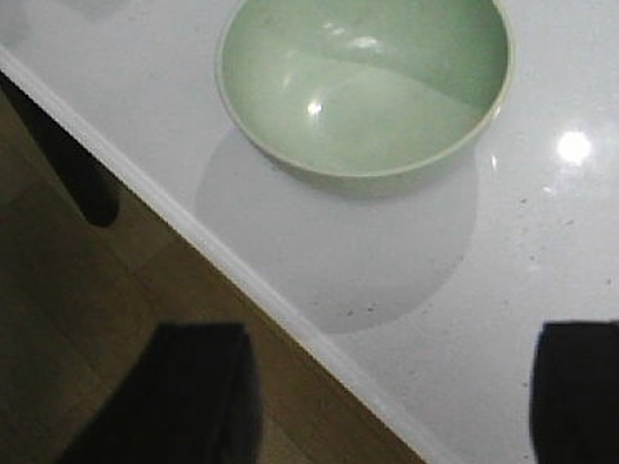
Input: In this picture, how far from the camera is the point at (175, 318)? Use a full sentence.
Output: The distance between the lens and the point at (175, 318) is 1.214 meters.
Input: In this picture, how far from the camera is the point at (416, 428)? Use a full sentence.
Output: The distance between the lens and the point at (416, 428) is 0.345 meters.
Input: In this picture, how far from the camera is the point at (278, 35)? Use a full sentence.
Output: The distance between the lens and the point at (278, 35) is 0.400 meters.
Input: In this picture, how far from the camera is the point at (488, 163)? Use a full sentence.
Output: The distance between the lens and the point at (488, 163) is 0.394 meters.
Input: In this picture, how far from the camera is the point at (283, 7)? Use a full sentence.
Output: The distance between the lens and the point at (283, 7) is 0.395 meters.
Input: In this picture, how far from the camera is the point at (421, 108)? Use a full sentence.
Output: The distance between the lens and the point at (421, 108) is 0.399 meters.
